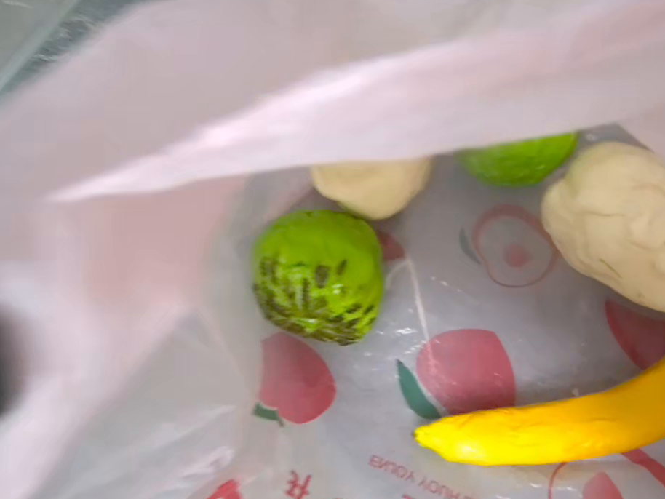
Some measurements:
The physical width of the bumpy green ball near (x=318, y=254) comes out to 6.5 cm.
Along the camera's viewing axis, the bumpy green ball near (x=318, y=254) is 23.7 cm out.
The actual distance between the bumpy green ball near (x=318, y=254) and the long yellow banana near (x=613, y=420) is close to 16.0 cm.
